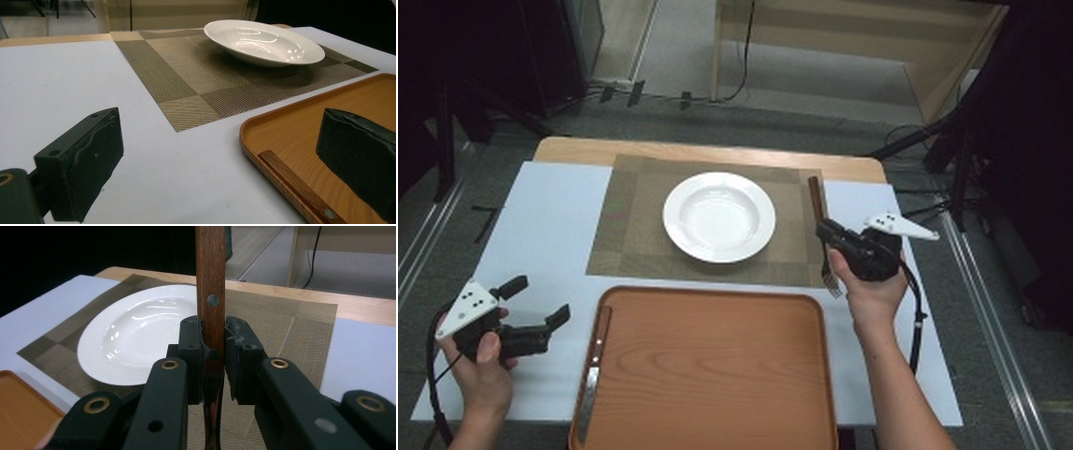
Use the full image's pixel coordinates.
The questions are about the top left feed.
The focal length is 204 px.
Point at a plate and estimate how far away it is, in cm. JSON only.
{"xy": [263, 41], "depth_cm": 42.4}
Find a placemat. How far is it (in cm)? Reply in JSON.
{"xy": [196, 79], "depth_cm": 28.8}
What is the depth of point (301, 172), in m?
0.17
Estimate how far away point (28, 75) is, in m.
0.25
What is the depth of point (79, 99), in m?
0.22
